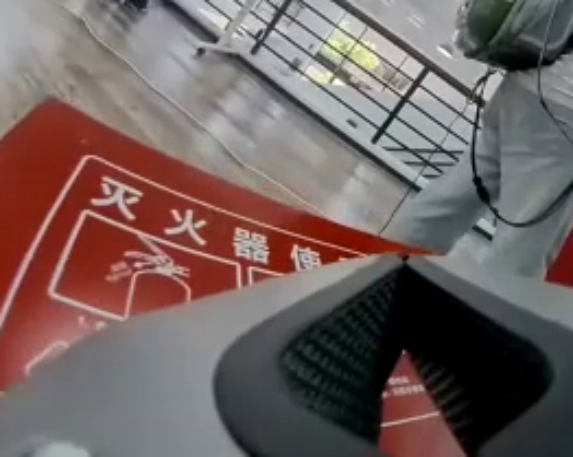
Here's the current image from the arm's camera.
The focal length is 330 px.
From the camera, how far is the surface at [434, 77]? 251cm.
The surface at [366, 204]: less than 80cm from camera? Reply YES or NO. NO.
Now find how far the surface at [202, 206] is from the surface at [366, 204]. 180cm.
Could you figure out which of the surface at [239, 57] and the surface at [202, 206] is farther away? The surface at [239, 57].
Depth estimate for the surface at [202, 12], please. 274cm.
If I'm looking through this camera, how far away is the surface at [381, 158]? 271cm.
